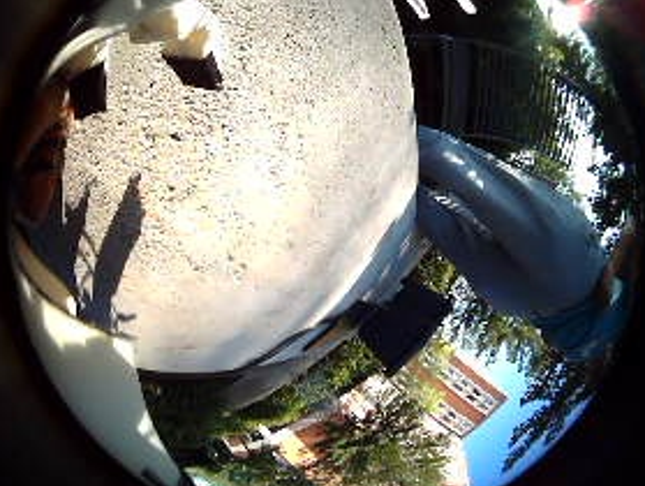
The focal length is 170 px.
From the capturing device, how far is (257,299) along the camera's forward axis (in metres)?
0.20

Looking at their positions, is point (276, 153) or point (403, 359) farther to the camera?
point (403, 359)

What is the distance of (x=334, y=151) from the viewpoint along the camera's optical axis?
0.14 metres

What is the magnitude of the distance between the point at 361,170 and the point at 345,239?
0.10m

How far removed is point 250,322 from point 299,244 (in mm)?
140

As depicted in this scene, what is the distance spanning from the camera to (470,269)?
448 mm

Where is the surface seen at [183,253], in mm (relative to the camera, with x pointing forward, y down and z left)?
(112, 12, 105)

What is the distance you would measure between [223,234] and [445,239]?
62.6 centimetres

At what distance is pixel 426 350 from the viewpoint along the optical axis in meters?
5.19

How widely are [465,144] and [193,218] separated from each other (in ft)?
1.79

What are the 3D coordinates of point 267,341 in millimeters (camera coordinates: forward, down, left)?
(305, 188, 103)

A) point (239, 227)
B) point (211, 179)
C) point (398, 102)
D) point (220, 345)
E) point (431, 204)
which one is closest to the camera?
point (211, 179)

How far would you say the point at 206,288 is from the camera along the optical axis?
0.478ft

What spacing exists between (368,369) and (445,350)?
11.627 ft

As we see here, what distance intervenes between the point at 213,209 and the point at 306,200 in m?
0.08

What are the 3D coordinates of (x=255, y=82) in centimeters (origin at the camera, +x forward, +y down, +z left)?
(7.3, -9.4, 4.2)

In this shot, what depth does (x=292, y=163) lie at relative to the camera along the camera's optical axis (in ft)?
0.41

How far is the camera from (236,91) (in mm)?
71

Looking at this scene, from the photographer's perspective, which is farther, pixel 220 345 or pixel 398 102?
pixel 220 345

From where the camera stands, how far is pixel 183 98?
5.6cm

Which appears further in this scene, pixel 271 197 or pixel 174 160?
pixel 271 197

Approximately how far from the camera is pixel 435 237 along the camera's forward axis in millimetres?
545

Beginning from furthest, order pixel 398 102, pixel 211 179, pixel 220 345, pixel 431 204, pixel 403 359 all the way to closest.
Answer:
1. pixel 403 359
2. pixel 431 204
3. pixel 220 345
4. pixel 398 102
5. pixel 211 179
